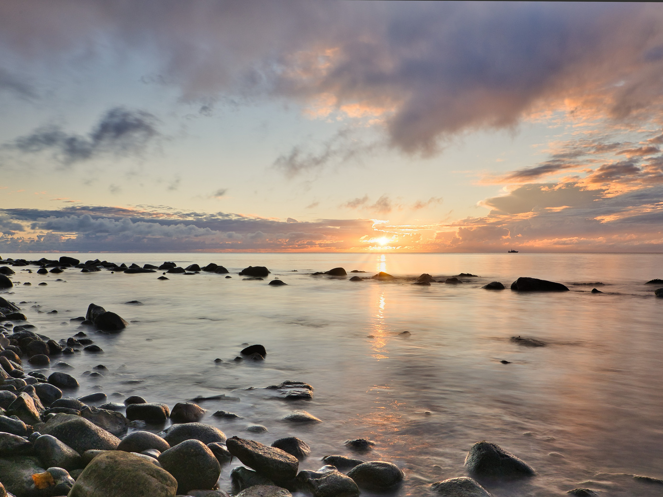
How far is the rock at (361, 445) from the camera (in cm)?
476.2
